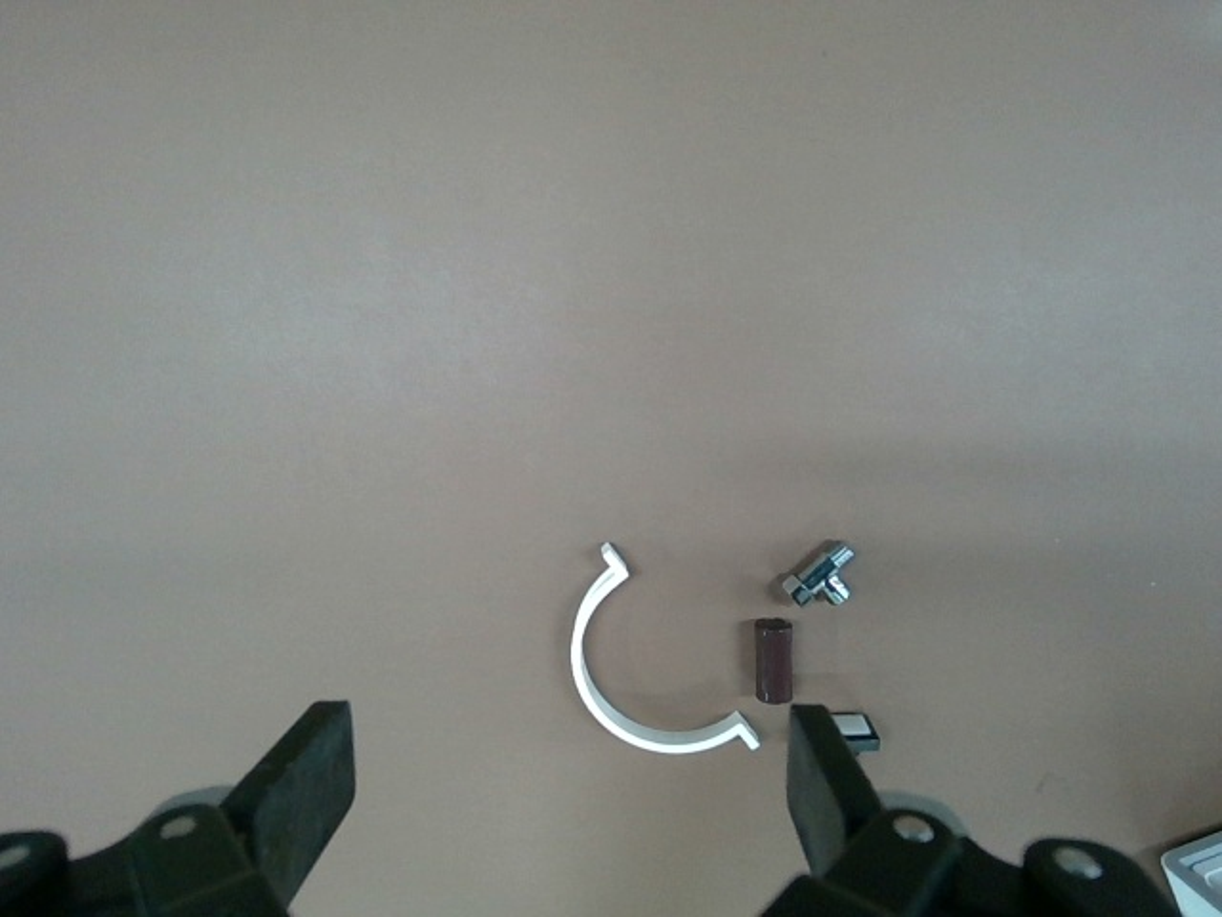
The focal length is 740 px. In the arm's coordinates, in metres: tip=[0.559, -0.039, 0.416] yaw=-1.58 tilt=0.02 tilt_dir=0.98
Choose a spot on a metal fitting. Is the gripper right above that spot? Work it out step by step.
Metal fitting: pixel (821, 581)
Spot straight below the gripper: (614, 505)
Offset right in the picture ≈ 0.160 m
Offset up in the picture ≈ -0.060 m
Picture right, in the arm's axes = (cos(yaw), sin(yaw)) = (cos(-1.58), sin(-1.58)) = (-0.009, -1.000)
Picture up, in the arm's axes = (-sin(yaw), cos(yaw)) = (1.000, -0.009)
Move = offset right · picture right + offset up · picture up = 0.160 · (-0.009, -1.000) + (-0.060) · (1.000, -0.009) = (-0.061, -0.159) m
New position = tip + move = (0.559, -0.039) + (-0.061, -0.159) = (0.498, -0.198) m
Distance to move = √((-0.061)² + (-0.159)²) = 0.170 m
Lined up (within 0.02 m)? 0.170 ≥ 0.02, so no
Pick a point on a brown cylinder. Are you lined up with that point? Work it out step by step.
Brown cylinder: pixel (774, 631)
Spot straight below the gripper: (614, 505)
Offset right in the picture ≈ 0.123 m
Offset up in the picture ≈ -0.098 m
Picture right, in the arm's axes = (cos(yaw), sin(yaw)) = (cos(-1.58), sin(-1.58)) = (-0.009, -1.000)
Picture up, in the arm's axes = (-sin(yaw), cos(yaw)) = (1.000, -0.009)
Move = offset right · picture right + offset up · picture up = 0.123 · (-0.009, -1.000) + (-0.098) · (1.000, -0.009) = (-0.099, -0.122) m
New position = tip + move = (0.559, -0.039) + (-0.099, -0.122) = (0.460, -0.161) m
Distance to move = √((-0.099)² + (-0.122)²) = 0.157 m
Lined up (within 0.02 m)? 0.157 ≥ 0.02, so no
